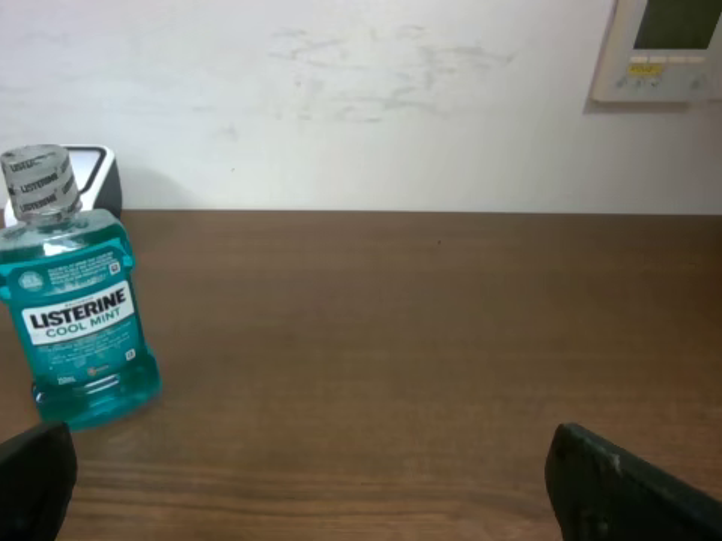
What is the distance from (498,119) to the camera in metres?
0.611

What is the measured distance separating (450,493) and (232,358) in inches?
7.15

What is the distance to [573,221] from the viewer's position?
2.156 ft

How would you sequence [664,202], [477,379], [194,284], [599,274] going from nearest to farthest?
[477,379]
[194,284]
[599,274]
[664,202]

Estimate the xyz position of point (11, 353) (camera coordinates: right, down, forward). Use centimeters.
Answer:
(-27.1, 6.5, 35.0)

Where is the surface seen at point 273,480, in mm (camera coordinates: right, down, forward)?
(-51, 121, 278)

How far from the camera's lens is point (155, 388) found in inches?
12.74

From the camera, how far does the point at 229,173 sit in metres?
0.603

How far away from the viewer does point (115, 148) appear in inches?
22.43

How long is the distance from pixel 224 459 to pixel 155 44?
0.458 meters

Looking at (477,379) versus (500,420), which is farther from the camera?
(477,379)

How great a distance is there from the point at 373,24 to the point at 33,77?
1.287 ft

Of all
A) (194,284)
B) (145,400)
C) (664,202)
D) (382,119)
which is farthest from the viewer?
(664,202)

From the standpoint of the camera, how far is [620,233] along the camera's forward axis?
632mm

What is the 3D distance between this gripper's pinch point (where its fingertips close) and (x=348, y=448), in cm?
22.2

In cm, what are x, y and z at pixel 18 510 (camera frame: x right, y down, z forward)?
(-5.5, 3.9, 7.3)

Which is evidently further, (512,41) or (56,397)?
(512,41)

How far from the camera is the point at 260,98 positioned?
1.846 feet

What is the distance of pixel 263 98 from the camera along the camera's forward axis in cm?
56.3

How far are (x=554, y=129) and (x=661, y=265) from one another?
20.0cm

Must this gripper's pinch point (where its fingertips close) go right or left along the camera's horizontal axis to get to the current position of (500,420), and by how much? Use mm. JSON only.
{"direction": "right", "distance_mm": 102}

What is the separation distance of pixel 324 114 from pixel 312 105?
1.8 cm

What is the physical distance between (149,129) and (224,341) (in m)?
0.324

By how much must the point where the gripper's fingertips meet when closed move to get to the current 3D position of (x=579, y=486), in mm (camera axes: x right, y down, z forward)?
(48, 3, -6)

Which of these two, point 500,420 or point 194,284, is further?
point 194,284

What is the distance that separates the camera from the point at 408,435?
318 mm

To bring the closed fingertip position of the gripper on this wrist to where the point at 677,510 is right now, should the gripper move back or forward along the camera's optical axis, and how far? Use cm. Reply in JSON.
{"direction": "back", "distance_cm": 2.7}
